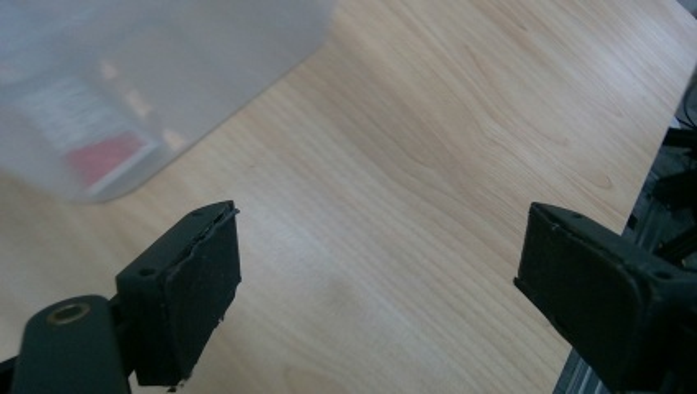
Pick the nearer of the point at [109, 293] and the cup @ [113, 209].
Not in this picture.
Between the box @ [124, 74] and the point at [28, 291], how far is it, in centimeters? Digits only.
11
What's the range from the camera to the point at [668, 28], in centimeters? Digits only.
31
